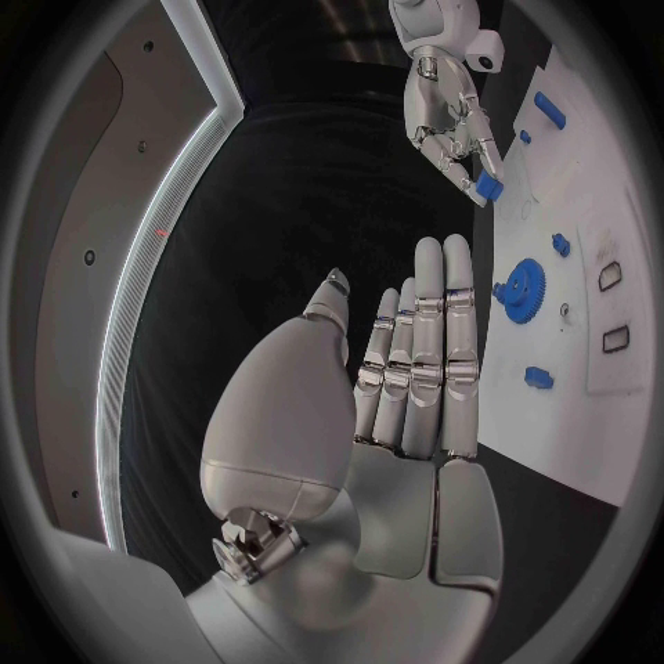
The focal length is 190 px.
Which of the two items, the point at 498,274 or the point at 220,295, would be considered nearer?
the point at 498,274

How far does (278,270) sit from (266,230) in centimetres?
17.6

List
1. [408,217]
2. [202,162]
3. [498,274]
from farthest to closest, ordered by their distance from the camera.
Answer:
[202,162]
[408,217]
[498,274]

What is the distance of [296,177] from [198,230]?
568 millimetres

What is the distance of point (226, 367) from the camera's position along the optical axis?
0.61 m

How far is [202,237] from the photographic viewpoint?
76.2 centimetres

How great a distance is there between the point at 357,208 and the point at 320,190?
0.18 metres

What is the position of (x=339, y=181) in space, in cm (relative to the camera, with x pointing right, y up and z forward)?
(1.9, 49.8, 67.2)

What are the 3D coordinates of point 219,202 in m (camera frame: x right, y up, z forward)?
(-0.610, 0.555, 0.786)

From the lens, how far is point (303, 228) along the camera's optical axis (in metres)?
0.66

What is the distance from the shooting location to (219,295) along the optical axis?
2.213 ft

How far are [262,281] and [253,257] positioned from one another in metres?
0.10

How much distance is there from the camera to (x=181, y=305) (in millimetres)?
709

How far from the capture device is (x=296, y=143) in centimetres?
76.2

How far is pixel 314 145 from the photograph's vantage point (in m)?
0.73

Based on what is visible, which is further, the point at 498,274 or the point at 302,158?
the point at 302,158

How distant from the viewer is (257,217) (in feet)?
2.33

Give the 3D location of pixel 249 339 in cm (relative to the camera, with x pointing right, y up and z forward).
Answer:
(-29.9, -1.6, 62.0)

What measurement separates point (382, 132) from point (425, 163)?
0.26 m

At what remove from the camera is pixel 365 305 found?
0.58 meters

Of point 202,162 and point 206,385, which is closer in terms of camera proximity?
point 206,385

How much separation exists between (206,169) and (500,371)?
5.179 feet

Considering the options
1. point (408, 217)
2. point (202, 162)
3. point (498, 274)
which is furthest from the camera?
point (202, 162)
